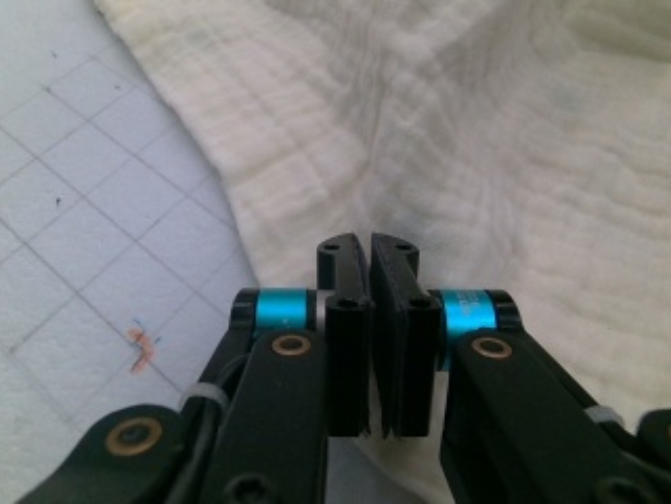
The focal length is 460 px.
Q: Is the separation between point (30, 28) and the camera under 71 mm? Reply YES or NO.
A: NO.
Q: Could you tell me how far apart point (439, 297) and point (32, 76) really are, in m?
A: Looks like 0.161 m.
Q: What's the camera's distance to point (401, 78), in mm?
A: Approximately 124 mm.
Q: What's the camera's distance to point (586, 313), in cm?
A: About 10.0 cm.
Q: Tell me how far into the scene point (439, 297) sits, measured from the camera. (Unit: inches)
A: About 3.2 in.
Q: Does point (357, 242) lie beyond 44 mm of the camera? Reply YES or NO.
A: YES.
